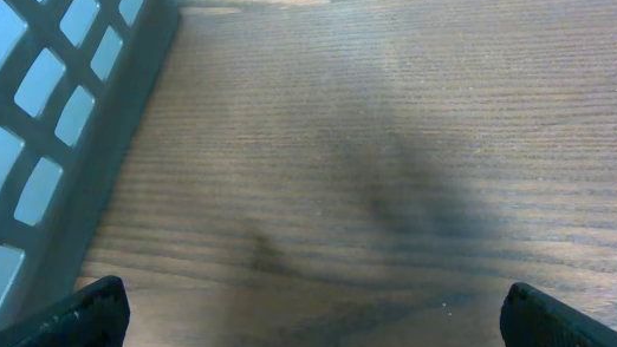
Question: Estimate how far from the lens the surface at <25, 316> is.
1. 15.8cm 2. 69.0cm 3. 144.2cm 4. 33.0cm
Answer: 1. 15.8cm

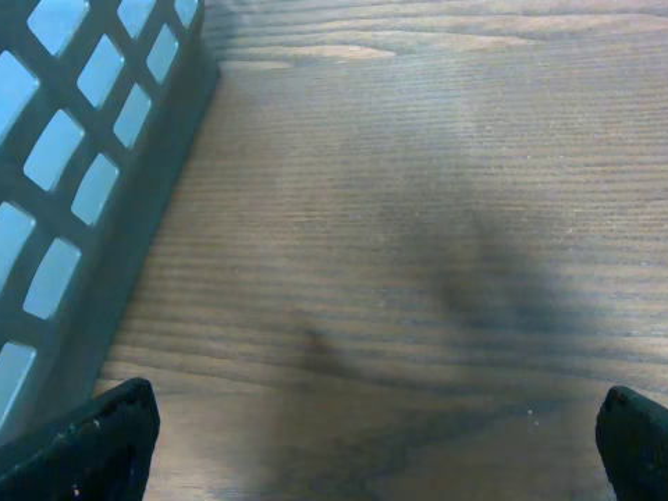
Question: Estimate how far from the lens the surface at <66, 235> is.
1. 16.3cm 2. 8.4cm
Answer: 1. 16.3cm

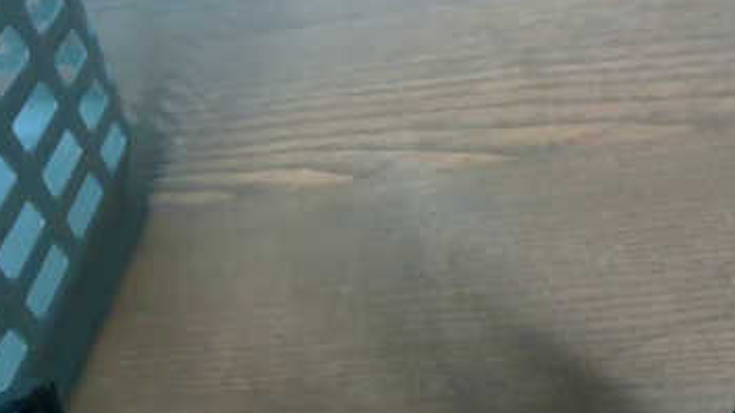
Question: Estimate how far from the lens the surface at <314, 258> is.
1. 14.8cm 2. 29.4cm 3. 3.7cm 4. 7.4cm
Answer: 2. 29.4cm

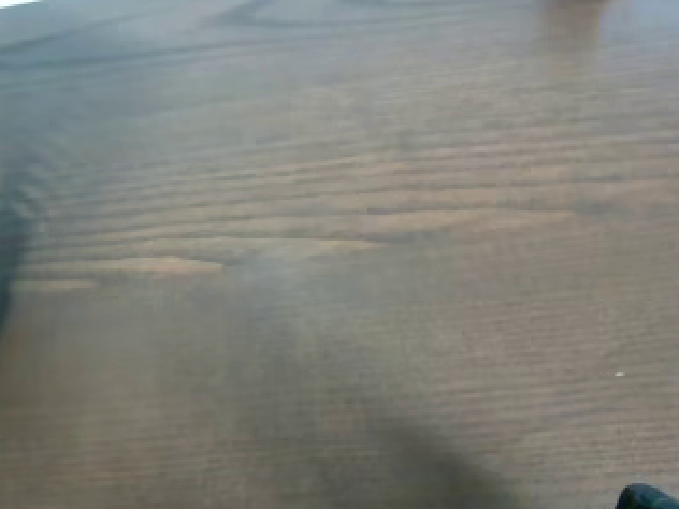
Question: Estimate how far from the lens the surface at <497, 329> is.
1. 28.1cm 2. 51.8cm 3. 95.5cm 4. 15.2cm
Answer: 1. 28.1cm

